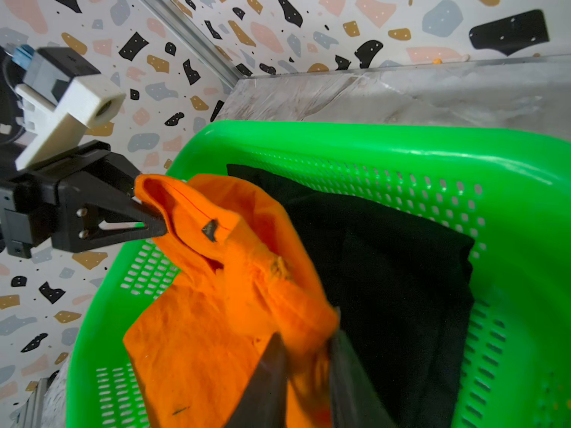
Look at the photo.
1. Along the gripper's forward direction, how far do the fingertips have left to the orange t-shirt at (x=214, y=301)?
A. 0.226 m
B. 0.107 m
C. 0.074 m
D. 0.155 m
B.
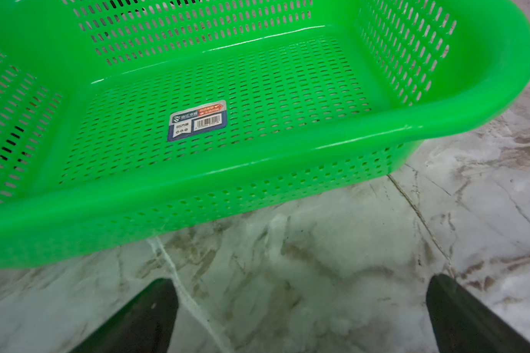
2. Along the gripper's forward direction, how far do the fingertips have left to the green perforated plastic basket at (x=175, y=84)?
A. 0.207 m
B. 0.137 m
A.
